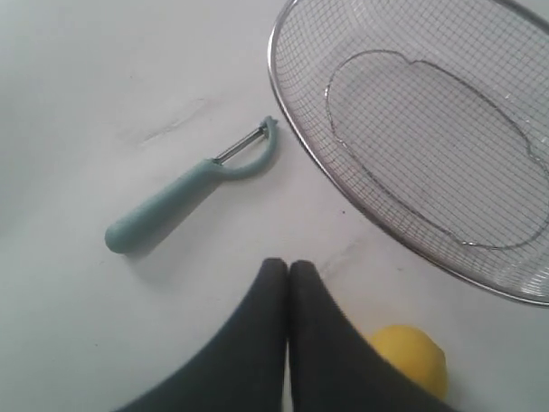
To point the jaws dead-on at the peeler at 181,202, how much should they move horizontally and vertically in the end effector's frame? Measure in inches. Left: 3.3 inches, then down: 2.7 inches
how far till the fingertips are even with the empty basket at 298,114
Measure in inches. 9.3 inches
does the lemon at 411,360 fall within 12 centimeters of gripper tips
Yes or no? No
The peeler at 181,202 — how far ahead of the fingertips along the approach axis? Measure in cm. 22.2 centimeters
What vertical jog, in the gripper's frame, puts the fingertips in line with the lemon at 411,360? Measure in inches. Down: 4.9 inches
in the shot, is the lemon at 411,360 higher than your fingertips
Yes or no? No
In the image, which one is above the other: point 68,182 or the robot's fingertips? Point 68,182
